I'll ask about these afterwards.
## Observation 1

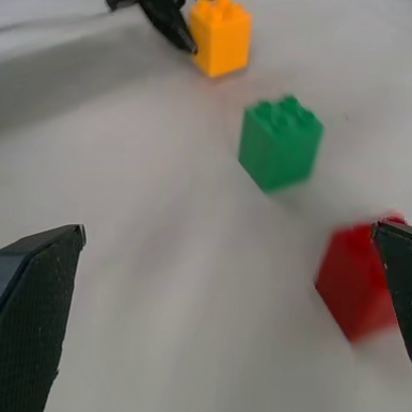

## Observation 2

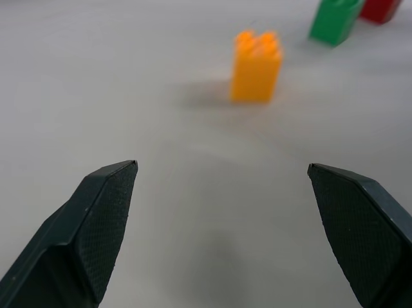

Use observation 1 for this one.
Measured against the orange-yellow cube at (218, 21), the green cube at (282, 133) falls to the right in the image.
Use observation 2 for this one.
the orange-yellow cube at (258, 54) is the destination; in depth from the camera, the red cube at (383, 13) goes closer
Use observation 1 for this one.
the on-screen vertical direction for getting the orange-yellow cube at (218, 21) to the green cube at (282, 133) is down
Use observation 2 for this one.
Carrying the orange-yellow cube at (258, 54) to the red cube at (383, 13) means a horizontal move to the right in the frame.
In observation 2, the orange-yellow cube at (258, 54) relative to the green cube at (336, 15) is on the left.
